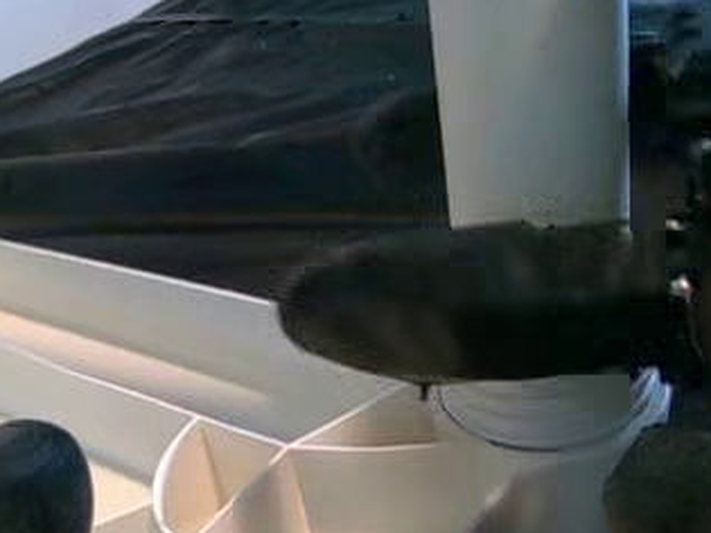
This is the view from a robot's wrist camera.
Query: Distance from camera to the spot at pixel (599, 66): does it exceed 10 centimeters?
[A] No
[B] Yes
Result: [B] Yes
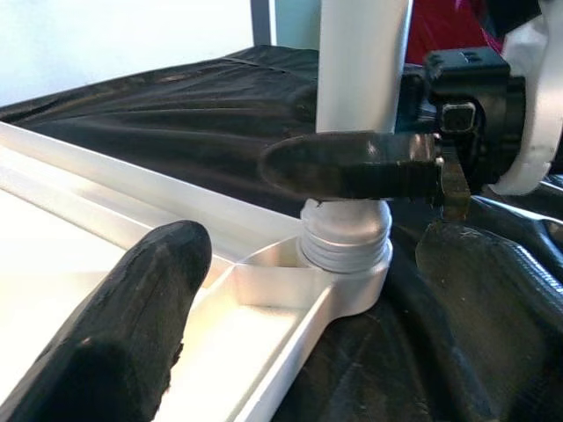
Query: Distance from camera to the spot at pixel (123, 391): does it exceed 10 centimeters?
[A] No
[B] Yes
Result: [A] No
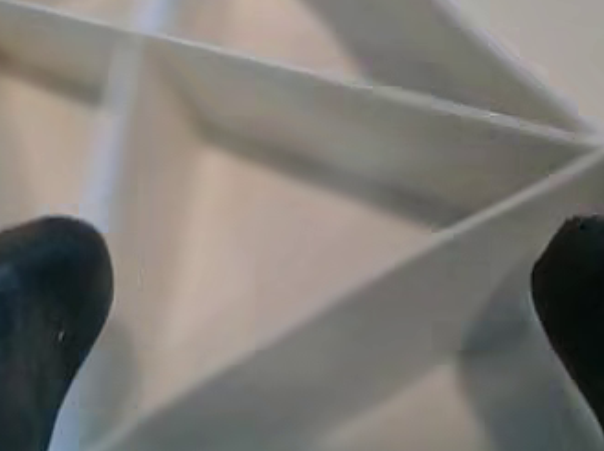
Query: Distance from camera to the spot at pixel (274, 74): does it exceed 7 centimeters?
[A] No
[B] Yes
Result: [B] Yes
